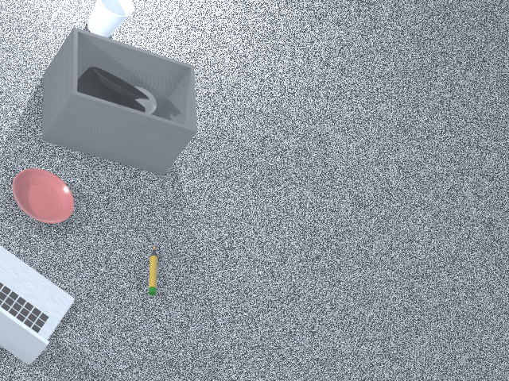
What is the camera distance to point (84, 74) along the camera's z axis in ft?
13.79

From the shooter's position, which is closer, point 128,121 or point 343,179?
point 128,121

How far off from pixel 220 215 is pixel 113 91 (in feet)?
1.23

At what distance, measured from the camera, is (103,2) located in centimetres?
443.2

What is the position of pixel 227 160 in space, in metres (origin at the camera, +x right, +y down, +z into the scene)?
(-0.064, -0.070, 4.397)

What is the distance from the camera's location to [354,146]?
465.2 cm

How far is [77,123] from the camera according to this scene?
410.8 centimetres

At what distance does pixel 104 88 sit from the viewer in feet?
13.79

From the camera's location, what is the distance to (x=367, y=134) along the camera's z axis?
15.432ft

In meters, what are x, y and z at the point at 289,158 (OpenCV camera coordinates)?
(0.083, -0.078, 4.508)

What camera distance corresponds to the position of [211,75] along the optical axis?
4551mm

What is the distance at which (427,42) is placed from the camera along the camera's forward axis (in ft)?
16.59

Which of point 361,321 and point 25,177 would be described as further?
point 361,321

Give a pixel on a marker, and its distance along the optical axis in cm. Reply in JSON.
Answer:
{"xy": [153, 273], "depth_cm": 405.1}

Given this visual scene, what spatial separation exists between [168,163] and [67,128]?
25.5 cm

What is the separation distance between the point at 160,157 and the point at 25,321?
590mm

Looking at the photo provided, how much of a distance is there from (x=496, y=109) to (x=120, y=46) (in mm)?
1267

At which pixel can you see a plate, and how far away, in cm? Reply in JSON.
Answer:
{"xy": [119, 85], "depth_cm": 421.9}
